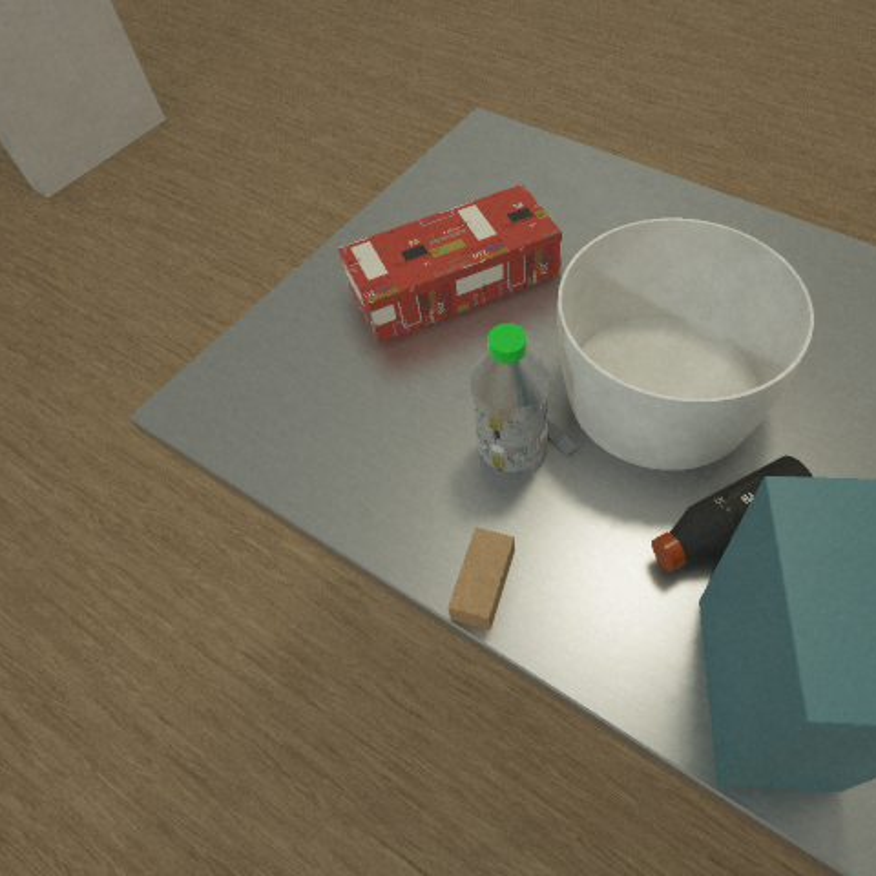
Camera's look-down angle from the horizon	56°
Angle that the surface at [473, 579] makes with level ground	0°
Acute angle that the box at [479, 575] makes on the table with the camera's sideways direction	71°
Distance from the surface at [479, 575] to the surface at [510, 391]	153 millimeters
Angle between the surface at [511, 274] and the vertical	0°
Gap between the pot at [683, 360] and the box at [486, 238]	90 millimeters
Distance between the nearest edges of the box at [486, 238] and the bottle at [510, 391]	155 millimeters
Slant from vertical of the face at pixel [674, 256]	4°
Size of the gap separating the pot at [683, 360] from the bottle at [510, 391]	25 millimeters
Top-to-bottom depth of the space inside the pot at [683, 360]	118 millimeters
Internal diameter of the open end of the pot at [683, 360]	210 millimeters
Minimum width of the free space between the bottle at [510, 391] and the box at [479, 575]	67 millimeters
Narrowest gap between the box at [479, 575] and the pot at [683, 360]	128 millimeters
